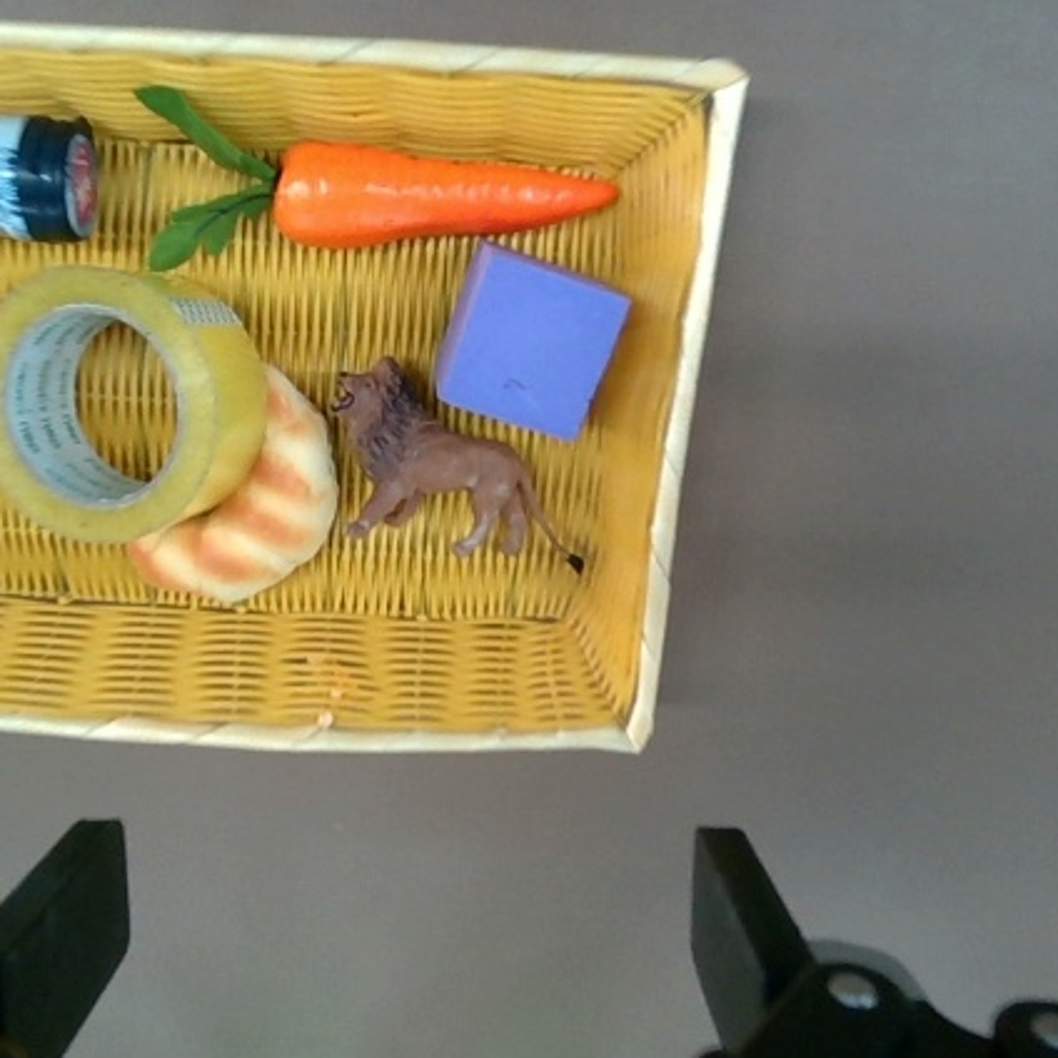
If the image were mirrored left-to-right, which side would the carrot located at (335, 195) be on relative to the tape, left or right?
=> left
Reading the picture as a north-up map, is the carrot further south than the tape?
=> no
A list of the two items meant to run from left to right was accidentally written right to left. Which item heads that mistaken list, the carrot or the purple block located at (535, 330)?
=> the purple block
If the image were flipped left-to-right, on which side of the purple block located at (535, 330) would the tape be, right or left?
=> right
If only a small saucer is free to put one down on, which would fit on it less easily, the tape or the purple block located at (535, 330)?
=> the tape
